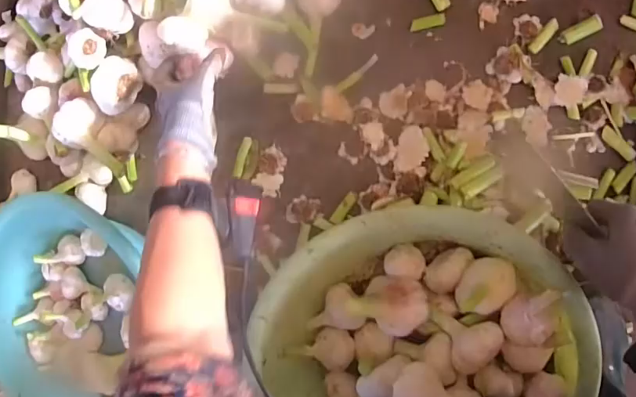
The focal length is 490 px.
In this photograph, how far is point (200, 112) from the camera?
0.462m

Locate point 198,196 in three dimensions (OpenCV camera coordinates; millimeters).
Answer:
(-103, 0, 411)

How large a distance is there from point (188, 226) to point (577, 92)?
16.47 inches

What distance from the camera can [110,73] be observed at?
0.532 meters

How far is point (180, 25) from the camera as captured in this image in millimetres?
495

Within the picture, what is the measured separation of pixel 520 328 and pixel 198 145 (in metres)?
0.352

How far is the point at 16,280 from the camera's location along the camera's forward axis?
629 mm

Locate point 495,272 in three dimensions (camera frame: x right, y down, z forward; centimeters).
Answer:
(17.2, 7.5, 44.6)

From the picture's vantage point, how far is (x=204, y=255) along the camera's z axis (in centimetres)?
38.5

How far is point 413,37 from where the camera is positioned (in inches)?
20.78

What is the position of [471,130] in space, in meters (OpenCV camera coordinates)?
(0.162, -0.070, 0.489)

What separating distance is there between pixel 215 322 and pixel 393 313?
0.640ft

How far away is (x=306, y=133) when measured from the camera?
1.865 feet

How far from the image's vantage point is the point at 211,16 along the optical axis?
50.9 centimetres

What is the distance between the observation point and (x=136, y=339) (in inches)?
12.35
